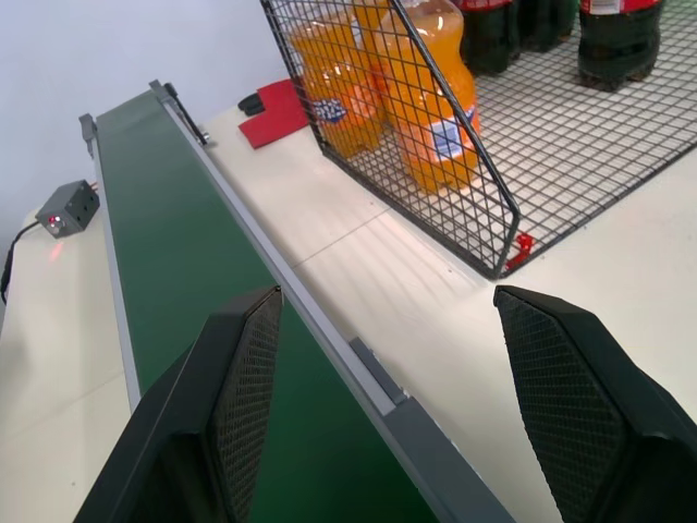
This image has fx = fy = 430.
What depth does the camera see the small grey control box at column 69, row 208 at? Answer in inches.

20.5 inches

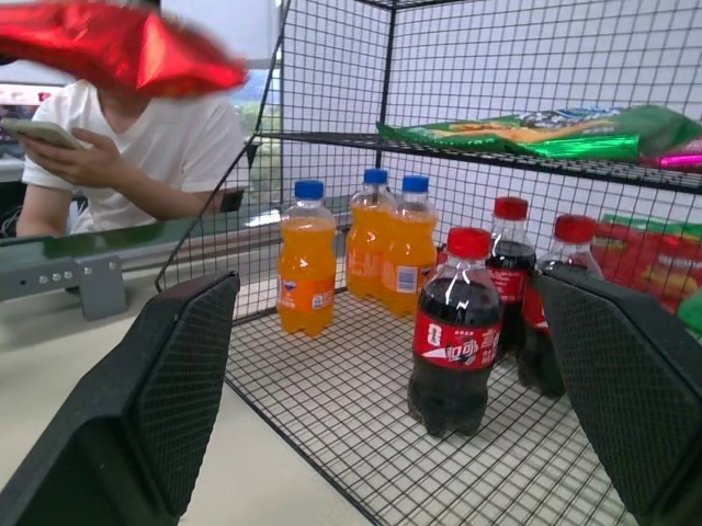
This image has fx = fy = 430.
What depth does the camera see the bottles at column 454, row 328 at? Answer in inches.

12.7 inches

